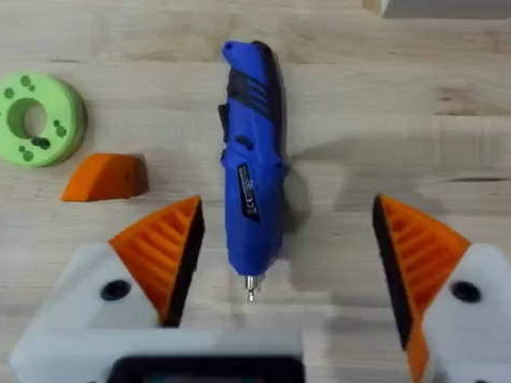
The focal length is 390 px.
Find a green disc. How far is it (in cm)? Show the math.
Position in the image: (28, 89)
Edge pixels: (33, 72), (33, 166)
Size in pixels = 166 - 72 = 94 px
Physical size ≈ 8.6 cm
Distance = focal length · physical size / size in pixels = 390 · 8.6 / 94 = 35.7 cm
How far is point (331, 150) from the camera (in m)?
0.363
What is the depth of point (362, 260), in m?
0.363
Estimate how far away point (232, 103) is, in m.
0.333
